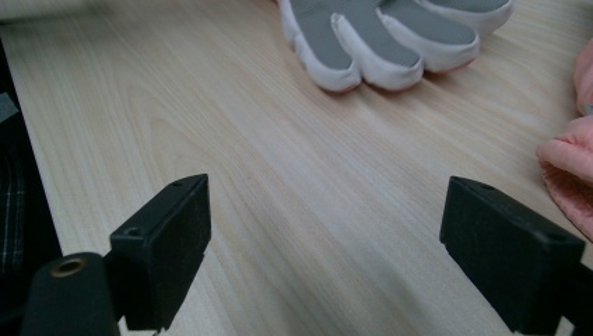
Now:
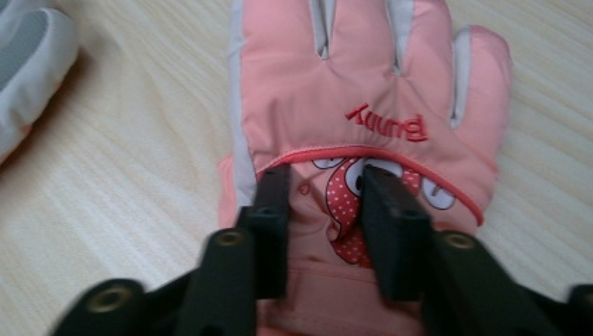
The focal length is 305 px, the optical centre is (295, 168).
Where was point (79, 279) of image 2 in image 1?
[448, 164]
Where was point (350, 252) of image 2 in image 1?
out of view
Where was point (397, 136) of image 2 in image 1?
out of view
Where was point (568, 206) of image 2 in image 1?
out of view
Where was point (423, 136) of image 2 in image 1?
out of view
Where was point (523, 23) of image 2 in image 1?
out of view
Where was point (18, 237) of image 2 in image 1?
[383, 133]
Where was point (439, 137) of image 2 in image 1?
out of view
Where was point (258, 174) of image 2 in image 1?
out of view
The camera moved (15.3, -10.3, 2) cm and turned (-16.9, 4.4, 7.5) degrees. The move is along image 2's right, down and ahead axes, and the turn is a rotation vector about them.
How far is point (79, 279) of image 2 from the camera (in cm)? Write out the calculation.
In image 1: (448, 164)
Lens distortion: small
Without the rotation = (448, 164) rotated by (16.9, -4.4, -7.5) degrees = (420, 54)
Disparity in x = 420 - 79 = 341 px
Pixels from centre = 420 - 295 = 125 px
Depth = (focal length × move right - pixels from centre × move ahead) / disparity = (305 × 15.3 - 125 × 2) / 341 = (4666.5 - 250) / 341 = 4416.5 / 341 = 13.0 cm
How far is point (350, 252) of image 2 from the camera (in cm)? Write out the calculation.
In image 1: out of view, so can't triangulate
Depth ≈ 9.1 cm
